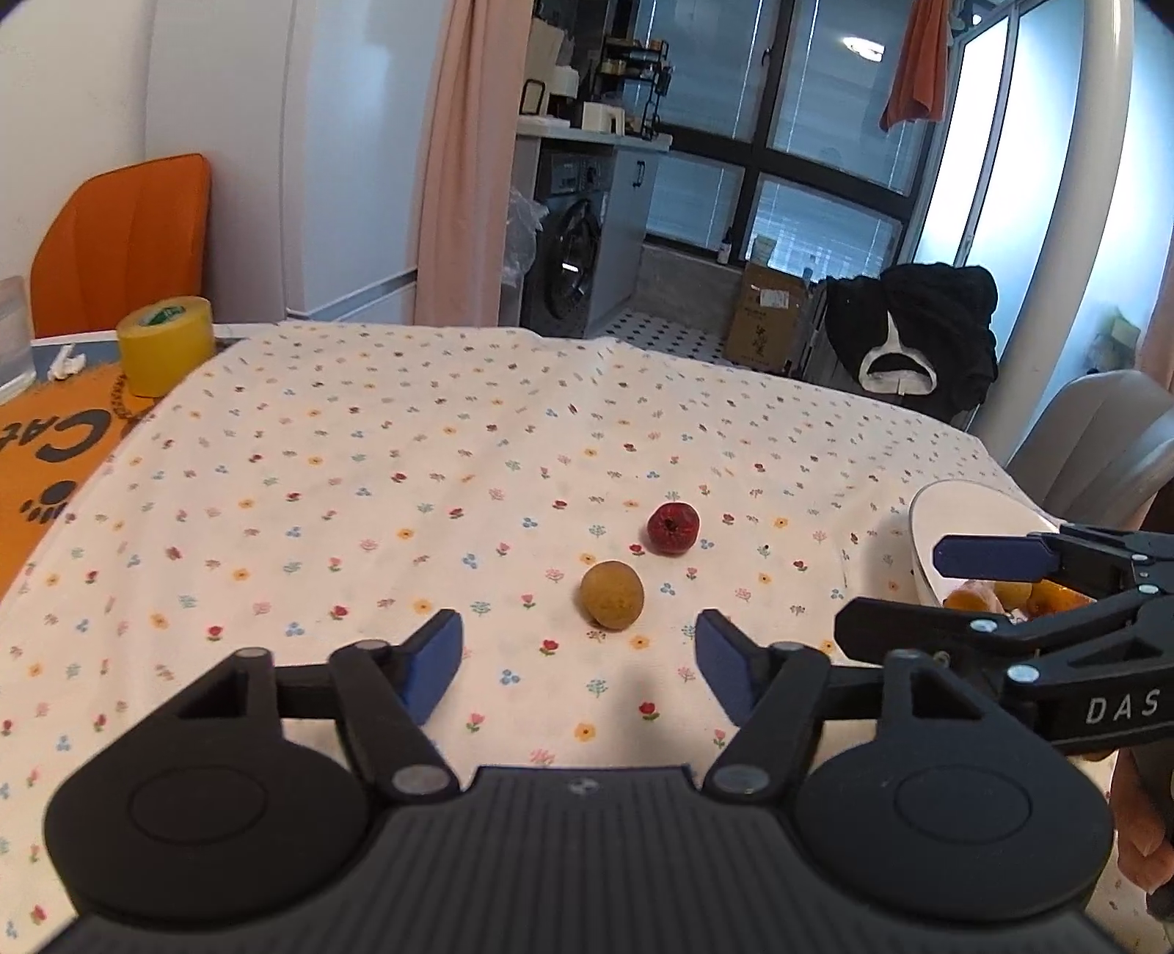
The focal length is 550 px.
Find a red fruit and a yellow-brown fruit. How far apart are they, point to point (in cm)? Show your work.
Red fruit: at (673, 528), depth ≈ 25.4 cm
Yellow-brown fruit: at (611, 595), depth ≈ 21.0 cm
Gap across the image ≈ 3.9 cm
Depth gap = 25.4 - 21.0 = 4.4 cm
Total distance = √(gap across the image² + depth gap²) = √(3.9² + 4.4²) = 5.9 cm
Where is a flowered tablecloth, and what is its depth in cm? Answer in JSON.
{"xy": [367, 470], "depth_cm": 27.0}
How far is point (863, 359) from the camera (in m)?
1.03
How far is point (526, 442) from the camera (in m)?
0.30
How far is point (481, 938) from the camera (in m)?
0.04
